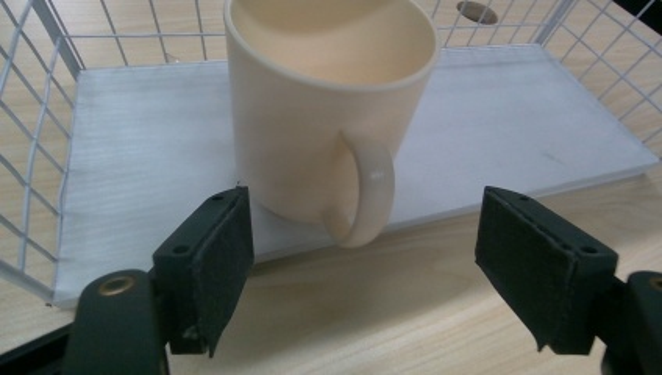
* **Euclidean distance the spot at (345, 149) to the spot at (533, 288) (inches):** 2.9
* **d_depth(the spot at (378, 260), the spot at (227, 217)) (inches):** 4.2
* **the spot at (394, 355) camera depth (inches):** 6.5
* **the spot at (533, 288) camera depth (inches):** 3.1
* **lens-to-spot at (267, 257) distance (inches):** 6.7
